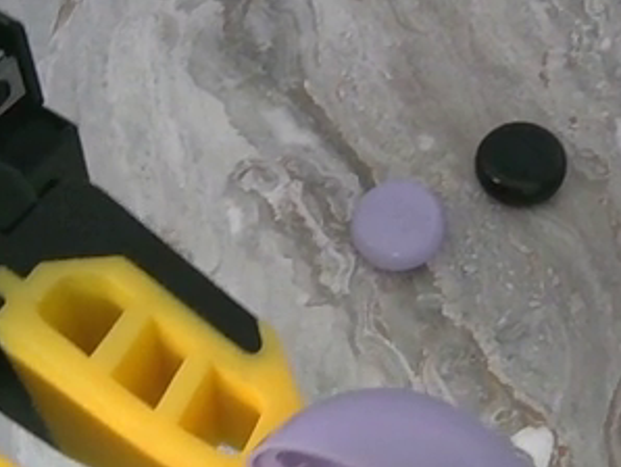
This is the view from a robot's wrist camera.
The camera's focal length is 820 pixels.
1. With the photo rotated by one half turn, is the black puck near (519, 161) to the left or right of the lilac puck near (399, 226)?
Left
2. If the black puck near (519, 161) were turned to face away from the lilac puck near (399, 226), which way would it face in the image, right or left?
Right
